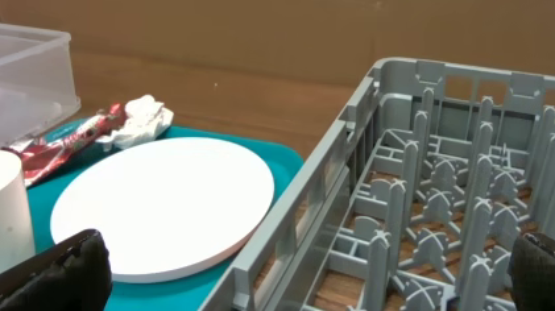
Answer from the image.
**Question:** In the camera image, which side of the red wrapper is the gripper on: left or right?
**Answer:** Right

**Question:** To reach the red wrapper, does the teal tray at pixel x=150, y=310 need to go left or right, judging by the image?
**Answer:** Left

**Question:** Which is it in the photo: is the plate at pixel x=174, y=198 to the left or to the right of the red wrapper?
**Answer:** Right

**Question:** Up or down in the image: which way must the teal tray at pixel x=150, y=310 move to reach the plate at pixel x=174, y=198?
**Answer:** Up

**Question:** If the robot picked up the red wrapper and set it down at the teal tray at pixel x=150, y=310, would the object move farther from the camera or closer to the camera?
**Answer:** Closer

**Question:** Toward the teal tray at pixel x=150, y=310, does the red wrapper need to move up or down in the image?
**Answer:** Down

